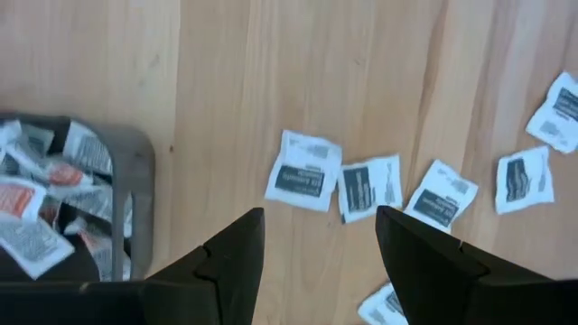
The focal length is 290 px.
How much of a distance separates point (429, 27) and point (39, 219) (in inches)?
12.08

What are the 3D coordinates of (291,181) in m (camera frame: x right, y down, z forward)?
(0.000, 0.013, 0.225)

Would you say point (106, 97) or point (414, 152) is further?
point (414, 152)

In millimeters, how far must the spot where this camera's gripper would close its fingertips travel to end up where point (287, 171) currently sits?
116

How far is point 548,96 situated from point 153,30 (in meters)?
0.312

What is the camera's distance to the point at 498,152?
24.4 centimetres

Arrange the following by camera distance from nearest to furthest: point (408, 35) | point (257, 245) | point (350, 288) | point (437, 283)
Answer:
1. point (437, 283)
2. point (257, 245)
3. point (408, 35)
4. point (350, 288)

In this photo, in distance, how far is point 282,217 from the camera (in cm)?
23.0

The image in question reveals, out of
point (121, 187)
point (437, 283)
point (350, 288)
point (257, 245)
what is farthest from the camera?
point (350, 288)

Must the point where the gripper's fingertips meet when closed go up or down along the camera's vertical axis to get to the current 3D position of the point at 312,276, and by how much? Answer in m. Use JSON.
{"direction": "down", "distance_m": 0.073}

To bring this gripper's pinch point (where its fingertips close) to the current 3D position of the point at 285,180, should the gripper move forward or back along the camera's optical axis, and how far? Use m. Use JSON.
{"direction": "forward", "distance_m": 0.115}

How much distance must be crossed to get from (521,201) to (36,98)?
386mm

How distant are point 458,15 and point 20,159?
0.321 m

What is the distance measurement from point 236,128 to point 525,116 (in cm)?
23.8

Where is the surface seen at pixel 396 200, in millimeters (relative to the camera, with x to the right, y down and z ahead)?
(86, 29, 239)

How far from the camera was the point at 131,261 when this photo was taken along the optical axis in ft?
0.703

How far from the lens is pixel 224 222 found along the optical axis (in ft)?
0.740

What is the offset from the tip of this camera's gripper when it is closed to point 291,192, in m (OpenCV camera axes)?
(-0.010, 0.002, 0.117)

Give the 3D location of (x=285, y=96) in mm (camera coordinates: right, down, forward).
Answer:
(-4, -51, 215)

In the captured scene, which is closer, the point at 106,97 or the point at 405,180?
the point at 106,97

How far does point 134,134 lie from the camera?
8.09 inches

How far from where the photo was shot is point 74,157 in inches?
7.57

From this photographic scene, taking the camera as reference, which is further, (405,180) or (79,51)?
(405,180)

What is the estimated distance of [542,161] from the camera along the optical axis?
0.249m

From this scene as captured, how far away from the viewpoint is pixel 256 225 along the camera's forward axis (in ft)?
0.295

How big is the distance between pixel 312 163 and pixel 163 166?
0.362 ft

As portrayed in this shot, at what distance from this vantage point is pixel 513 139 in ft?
0.800
